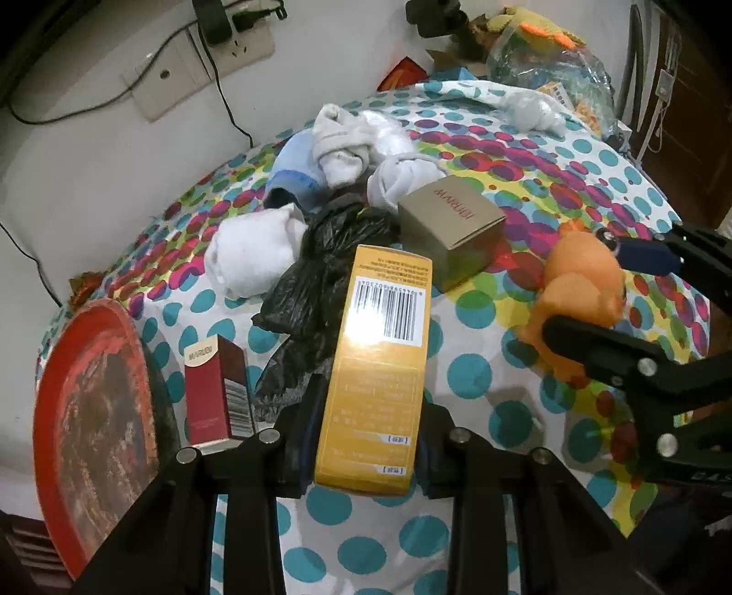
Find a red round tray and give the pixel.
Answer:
(92,403)

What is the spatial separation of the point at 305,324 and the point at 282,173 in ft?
0.411

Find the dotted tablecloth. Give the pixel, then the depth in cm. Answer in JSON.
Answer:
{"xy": [476, 380], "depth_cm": 13.6}

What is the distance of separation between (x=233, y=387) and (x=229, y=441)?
0.102ft

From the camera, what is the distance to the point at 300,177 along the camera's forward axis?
0.612ft

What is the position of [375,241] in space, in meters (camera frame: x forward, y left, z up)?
(0.161, -0.006, 0.041)

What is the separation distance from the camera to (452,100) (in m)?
0.290

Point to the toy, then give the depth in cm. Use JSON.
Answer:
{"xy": [581, 284], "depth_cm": 8.9}

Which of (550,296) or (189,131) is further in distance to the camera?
(189,131)

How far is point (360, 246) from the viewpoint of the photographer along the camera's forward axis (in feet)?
0.341

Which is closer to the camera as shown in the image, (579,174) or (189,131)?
(579,174)

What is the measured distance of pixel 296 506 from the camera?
0.395 ft

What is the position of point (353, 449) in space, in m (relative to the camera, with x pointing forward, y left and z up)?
(0.077, 0.003, -0.042)

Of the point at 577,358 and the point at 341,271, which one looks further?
the point at 341,271

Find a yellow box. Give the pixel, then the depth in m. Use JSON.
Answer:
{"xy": [380, 357], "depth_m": 0.089}

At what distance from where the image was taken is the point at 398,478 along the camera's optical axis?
74 mm

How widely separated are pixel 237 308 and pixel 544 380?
0.202 m

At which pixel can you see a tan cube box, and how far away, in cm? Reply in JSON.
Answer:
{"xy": [453, 229], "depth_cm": 13.0}

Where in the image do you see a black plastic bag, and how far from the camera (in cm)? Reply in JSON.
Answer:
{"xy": [320, 275], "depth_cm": 14.7}

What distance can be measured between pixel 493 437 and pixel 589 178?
0.261m

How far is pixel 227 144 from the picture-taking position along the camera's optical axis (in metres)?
0.282

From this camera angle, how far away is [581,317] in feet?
0.272

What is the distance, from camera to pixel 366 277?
99 mm
